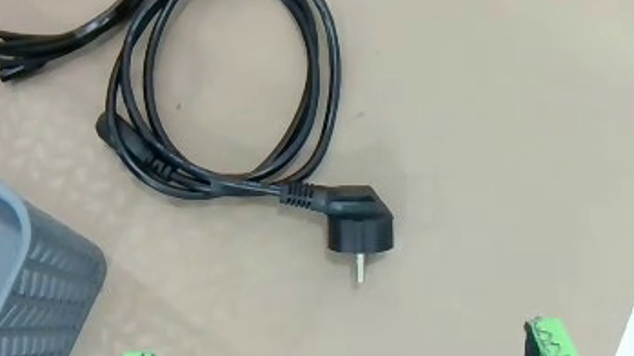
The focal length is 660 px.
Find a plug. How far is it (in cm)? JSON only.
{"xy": [358, 231], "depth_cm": 35.5}
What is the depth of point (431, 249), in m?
0.387
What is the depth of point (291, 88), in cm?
41.4
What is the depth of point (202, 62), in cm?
41.9
